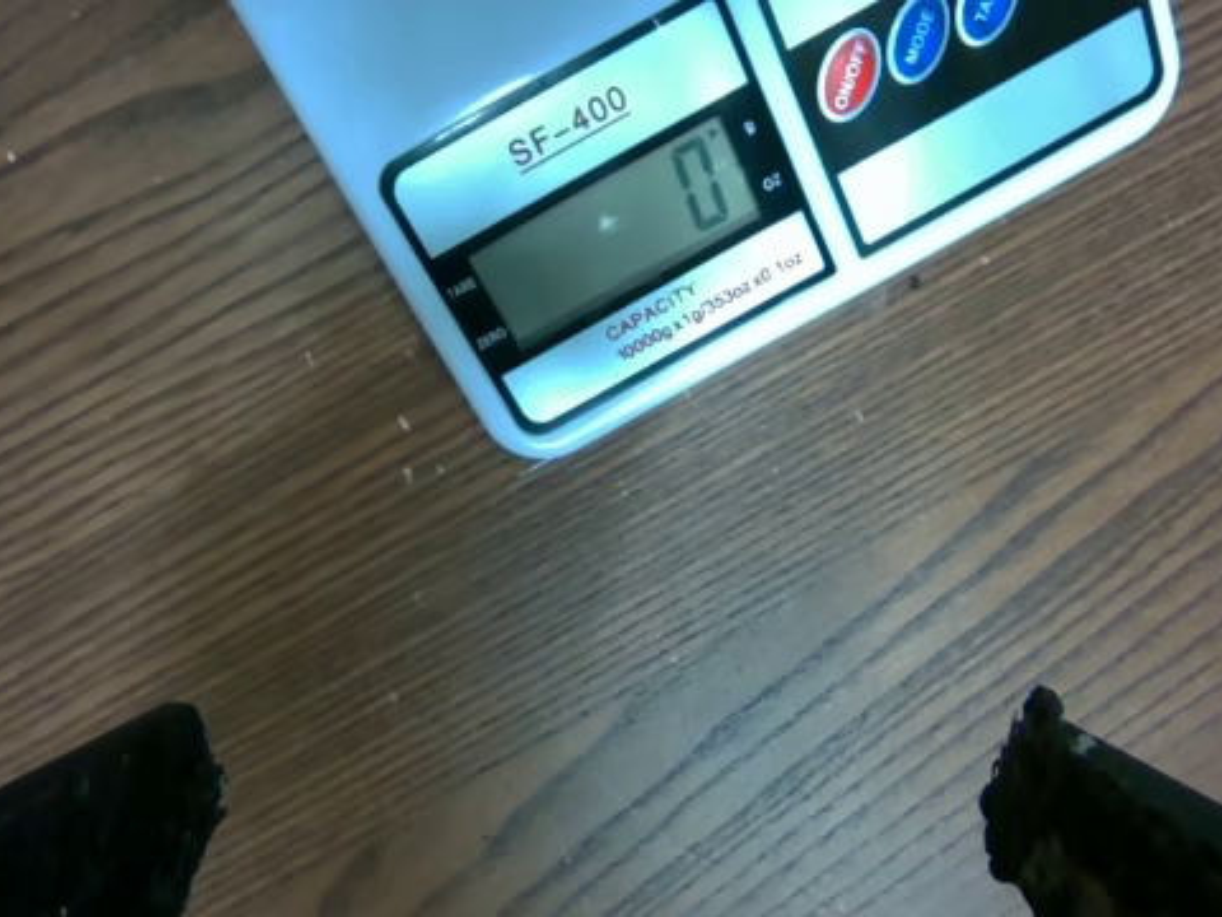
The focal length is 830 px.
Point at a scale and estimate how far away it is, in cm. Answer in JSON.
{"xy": [645, 174], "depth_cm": 14.8}
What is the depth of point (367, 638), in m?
0.18
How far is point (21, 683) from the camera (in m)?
0.18
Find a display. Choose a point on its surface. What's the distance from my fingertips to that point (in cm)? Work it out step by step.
Where the fingertips would meet: at (613, 753), depth ≈ 9.5 cm
Display: at (604, 243), depth ≈ 15.1 cm
Ahead = object depth - fingertip depth = 15.1 - 9.5 = 5.6 cm
Right of the fingertips ≈ -0.2 cm
Down from the fingertips ≈ -7.3 cm
Straight-line distance = √(ahead² + right² + down²) = √(5.6² + (-0.2)² + (-7.3)²) = 9.2 cm
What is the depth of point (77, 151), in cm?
15.5
